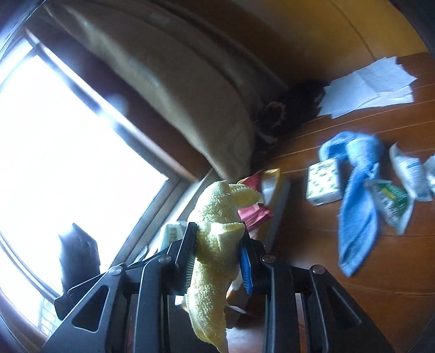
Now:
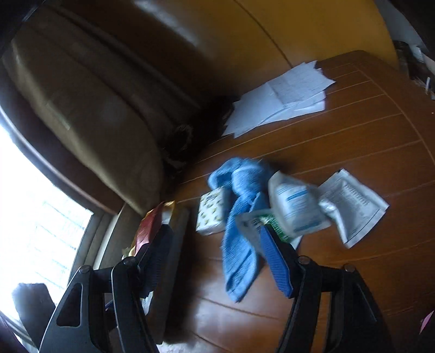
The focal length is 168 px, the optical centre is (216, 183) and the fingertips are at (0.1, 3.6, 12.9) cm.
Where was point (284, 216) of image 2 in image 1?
[406, 182]
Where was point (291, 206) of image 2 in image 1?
[410, 173]
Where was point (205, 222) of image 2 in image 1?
[319, 190]
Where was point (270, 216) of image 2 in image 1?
[389, 185]
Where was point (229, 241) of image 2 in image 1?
[347, 209]
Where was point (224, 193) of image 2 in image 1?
[337, 163]
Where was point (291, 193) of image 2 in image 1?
[408, 163]
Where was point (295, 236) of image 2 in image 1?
[409, 205]
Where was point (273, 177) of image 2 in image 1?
[392, 148]
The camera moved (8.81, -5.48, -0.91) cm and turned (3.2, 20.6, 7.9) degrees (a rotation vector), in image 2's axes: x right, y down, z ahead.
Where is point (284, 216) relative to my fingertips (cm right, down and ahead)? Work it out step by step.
Match in image 1: (406, 182)
Lens distortion: too large to triangulate
Depth by eye ≈ 16.0 cm
Right of the camera ≈ 7.0 cm
Down from the camera ≈ 3.4 cm
From the fingertips = (right, down, depth) - fingertips = (7.0, 3.4, 16.0) - (0.1, 3.6, 12.9) = (6.9, -0.2, 3.1) cm
Between the fingers? no
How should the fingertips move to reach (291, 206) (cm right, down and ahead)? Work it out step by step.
Match in image 1: (410, 173)
Lens distortion: too large to triangulate
Depth by eye ≈ 16.3 cm
Right of the camera ≈ 7.9 cm
Down from the camera ≈ 2.5 cm
From the fingertips = (right, down, depth) - fingertips = (7.9, 2.5, 16.3) - (0.1, 3.6, 12.9) = (7.8, -1.1, 3.4) cm
Between the fingers? no
